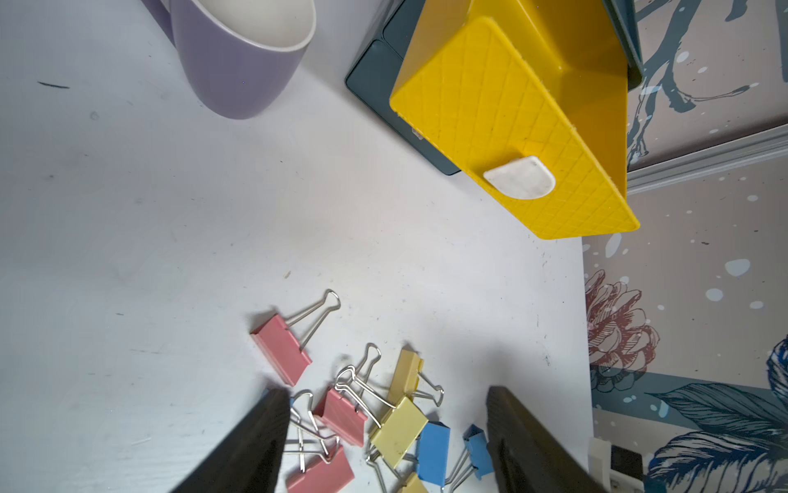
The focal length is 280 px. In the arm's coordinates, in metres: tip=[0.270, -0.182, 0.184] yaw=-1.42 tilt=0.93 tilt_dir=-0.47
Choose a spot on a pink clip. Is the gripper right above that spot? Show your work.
Pink clip: pixel (283, 350)
Going straight down, the gripper lands at: (266, 350)
Offset right in the picture: about 0.014 m
Offset up in the picture: about 0.000 m
Picture right, in the arm's axes = (cos(yaw), sin(yaw)) = (cos(-1.42), sin(-1.42)) = (0.150, -0.989)
Picture up, in the arm's axes = (-sin(yaw), cos(yaw)) = (0.989, 0.150)
Move = offset right * picture right + offset up * picture up = 0.014 * (0.150, -0.989) + 0.000 * (0.989, 0.150) = (0.002, -0.014) m
Target = tip + move = (0.270, -0.182) + (0.002, -0.014) = (0.272, -0.196) m
Length of the move = sqrt(0.002^2 + (-0.014)^2) = 0.014 m
Lined up (within 0.02 m)? 0.014 < 0.02, so yes
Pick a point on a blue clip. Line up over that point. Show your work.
Blue clip: pixel (433, 442)
Going straight down, the gripper lands at: (266, 350)
Offset right in the picture: about 0.180 m
Offset up in the picture: about -0.099 m
Picture right, in the arm's axes = (cos(yaw), sin(yaw)) = (cos(-1.42), sin(-1.42)) = (0.150, -0.989)
Picture up, in the arm's axes = (-sin(yaw), cos(yaw)) = (0.989, 0.150)
Move = offset right * picture right + offset up * picture up = 0.180 * (0.150, -0.989) + (-0.099) * (0.989, 0.150) = (-0.071, -0.193) m
Target = tip + move = (0.270, -0.182) + (-0.071, -0.193) = (0.199, -0.375) m
Length of the move = sqrt((-0.071)^2 + (-0.193)^2) = 0.206 m
Lined up before moving (within 0.02 m)? 0.206 >= 0.02, so no
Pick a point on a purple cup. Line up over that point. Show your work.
Purple cup: pixel (242, 42)
Going straight down, the gripper lands at: (266, 350)
Offset right in the picture: about -0.052 m
Offset up in the picture: about 0.169 m
Picture right, in the arm's axes = (cos(yaw), sin(yaw)) = (cos(-1.42), sin(-1.42)) = (0.150, -0.989)
Picture up, in the arm's axes = (-sin(yaw), cos(yaw)) = (0.989, 0.150)
Move = offset right * picture right + offset up * picture up = -0.052 * (0.150, -0.989) + 0.169 * (0.989, 0.150) = (0.159, 0.077) m
Target = tip + move = (0.270, -0.182) + (0.159, 0.077) = (0.429, -0.105) m
Length of the move = sqrt(0.159^2 + 0.077^2) = 0.177 m
Lined up before moving (within 0.02 m)? 0.177 >= 0.02, so no
